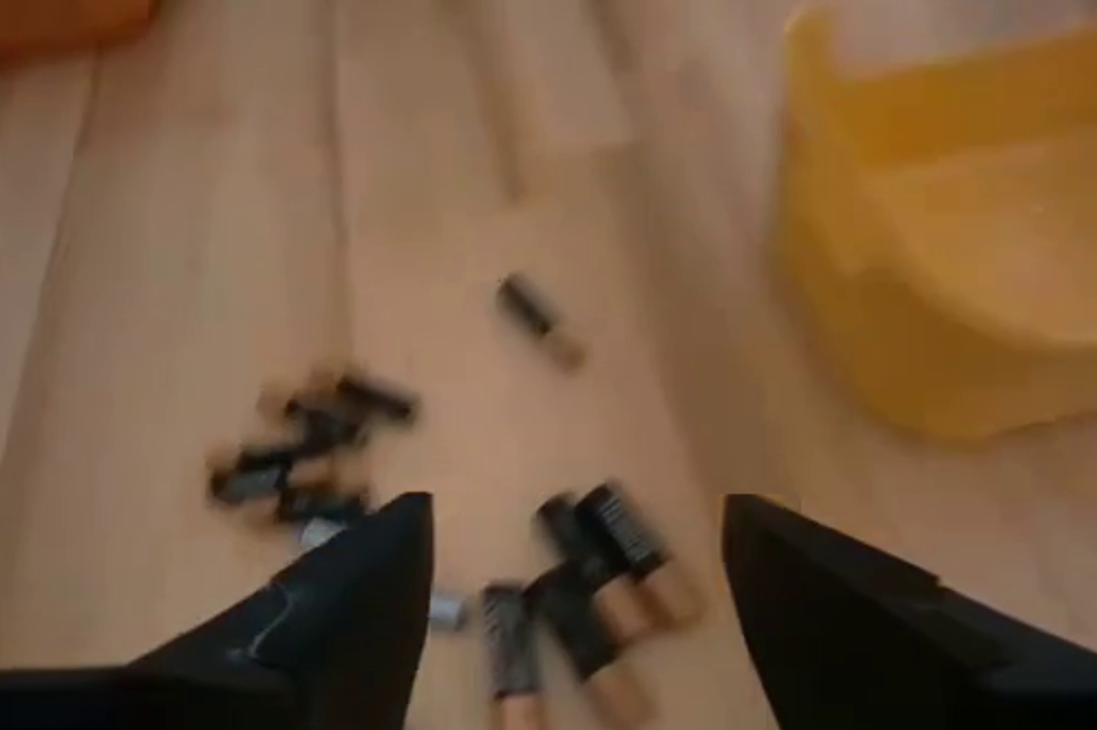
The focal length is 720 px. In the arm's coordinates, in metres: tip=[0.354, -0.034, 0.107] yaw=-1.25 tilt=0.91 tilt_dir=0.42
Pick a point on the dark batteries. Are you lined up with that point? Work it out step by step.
Dark batteries: pixel (572, 578)
Spot straight below the gripper: (590, 668)
Error right in the picture ≈ -0.004 m
Error up in the picture ≈ 0.027 m
Picture right, in the arm's axes = (cos(yaw), sin(yaw)) = (cos(-1.25), sin(-1.25)) = (0.315, -0.949)
Picture up, in the arm's axes = (-sin(yaw), cos(yaw)) = (0.949, 0.315)
Move = error right × picture right + error up × picture up = -0.004 × (0.315, -0.949) + 0.027 × (0.949, 0.315) = (0.024, 0.012) m
Goal = tip + move = (0.354, -0.034) + (0.024, 0.012) = (0.378, -0.022) m
Distance to move = √(0.024² + 0.012²) = 0.027 m
Lined up (within 0.02 m)? 0.027 ≥ 0.02, so no
